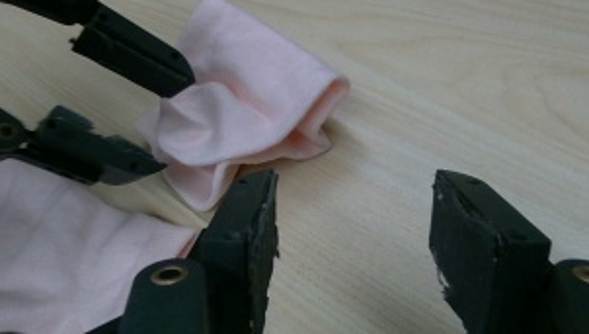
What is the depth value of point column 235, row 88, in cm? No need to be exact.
Approximately 18 cm

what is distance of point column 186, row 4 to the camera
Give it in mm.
Approximately 257 mm

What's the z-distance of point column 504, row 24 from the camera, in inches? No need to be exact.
Approximately 7 in

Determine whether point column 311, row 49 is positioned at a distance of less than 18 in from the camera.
Yes

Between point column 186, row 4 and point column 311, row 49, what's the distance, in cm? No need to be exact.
Approximately 10 cm

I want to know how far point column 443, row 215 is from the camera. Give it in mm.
Approximately 91 mm

